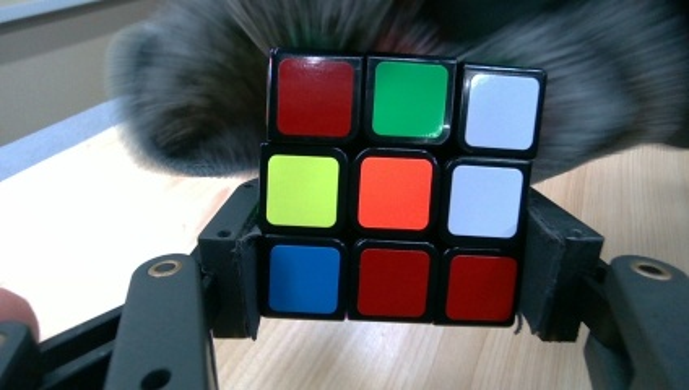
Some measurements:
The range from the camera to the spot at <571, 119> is 107 millimetres.
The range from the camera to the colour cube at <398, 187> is 81 millimetres.
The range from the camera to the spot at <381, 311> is 85 millimetres.
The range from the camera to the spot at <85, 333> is 64 millimetres.
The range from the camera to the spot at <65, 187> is 350 millimetres.
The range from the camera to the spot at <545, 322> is 75 millimetres.
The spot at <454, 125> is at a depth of 80 millimetres.
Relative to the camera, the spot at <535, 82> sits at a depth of 77 millimetres.
